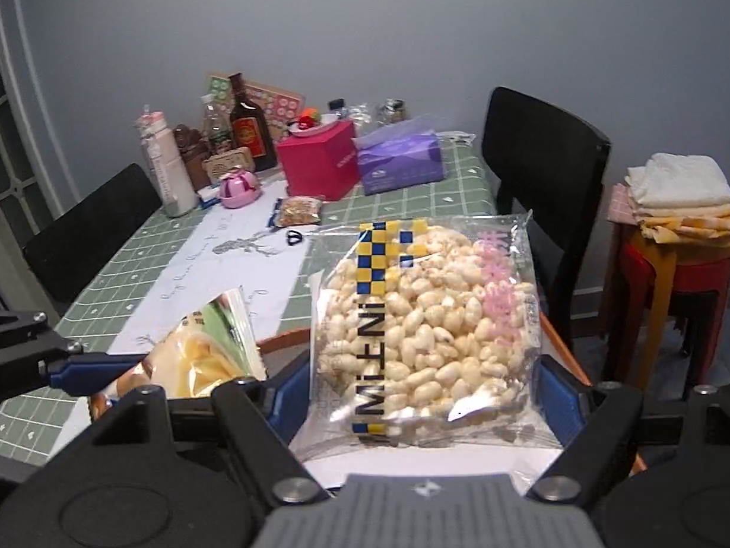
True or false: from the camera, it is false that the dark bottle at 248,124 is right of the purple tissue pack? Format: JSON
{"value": "true"}
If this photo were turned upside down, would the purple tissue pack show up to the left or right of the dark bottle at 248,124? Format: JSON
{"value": "left"}
